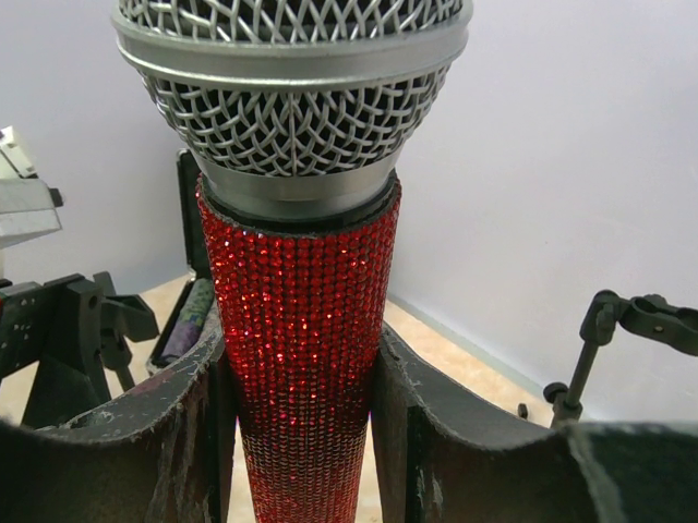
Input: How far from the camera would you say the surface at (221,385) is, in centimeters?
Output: I'd estimate 10.7 cm.
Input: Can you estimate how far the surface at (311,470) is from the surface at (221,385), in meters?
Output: Around 0.034 m.
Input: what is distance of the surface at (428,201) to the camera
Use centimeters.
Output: Maybe 67.8 cm.
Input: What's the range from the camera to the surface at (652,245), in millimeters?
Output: Depth: 472 mm.
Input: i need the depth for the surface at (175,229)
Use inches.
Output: About 33.8 in from the camera.
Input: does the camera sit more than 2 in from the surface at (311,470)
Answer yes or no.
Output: yes
